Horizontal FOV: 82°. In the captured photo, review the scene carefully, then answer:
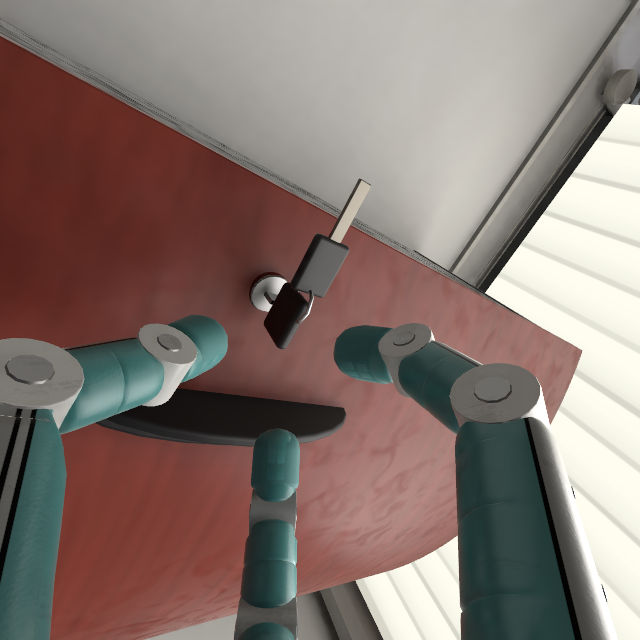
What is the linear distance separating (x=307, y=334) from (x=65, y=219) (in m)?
0.123

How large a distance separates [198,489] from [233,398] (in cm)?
6.4

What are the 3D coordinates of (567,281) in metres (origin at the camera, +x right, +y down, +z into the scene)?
(0.444, -0.069, 0.659)

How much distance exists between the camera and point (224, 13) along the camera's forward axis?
0.381 m

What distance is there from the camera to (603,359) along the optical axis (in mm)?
592

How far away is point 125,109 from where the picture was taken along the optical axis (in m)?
0.138

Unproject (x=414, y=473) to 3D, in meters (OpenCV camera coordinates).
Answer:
(0.086, 0.139, 0.333)

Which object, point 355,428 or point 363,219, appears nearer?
point 355,428

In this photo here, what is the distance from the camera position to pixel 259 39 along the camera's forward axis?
15.94 inches

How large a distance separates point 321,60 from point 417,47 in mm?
141

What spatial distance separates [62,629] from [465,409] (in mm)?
308

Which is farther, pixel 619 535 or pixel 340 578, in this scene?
pixel 619 535

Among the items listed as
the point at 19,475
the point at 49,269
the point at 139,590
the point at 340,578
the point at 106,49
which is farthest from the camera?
the point at 340,578

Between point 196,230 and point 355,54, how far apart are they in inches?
16.68

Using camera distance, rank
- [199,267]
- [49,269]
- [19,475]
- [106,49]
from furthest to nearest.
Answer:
[106,49]
[199,267]
[49,269]
[19,475]

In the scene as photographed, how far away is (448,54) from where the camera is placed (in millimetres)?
506

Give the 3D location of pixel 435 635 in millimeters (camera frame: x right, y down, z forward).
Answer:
(218, 594, 692)

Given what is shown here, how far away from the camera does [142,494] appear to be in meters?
0.195

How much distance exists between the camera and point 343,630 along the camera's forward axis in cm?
77.9

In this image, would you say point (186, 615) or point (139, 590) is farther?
point (186, 615)

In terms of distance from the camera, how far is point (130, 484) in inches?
7.42

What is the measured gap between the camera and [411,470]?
32.7cm

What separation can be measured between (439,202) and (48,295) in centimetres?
61.8
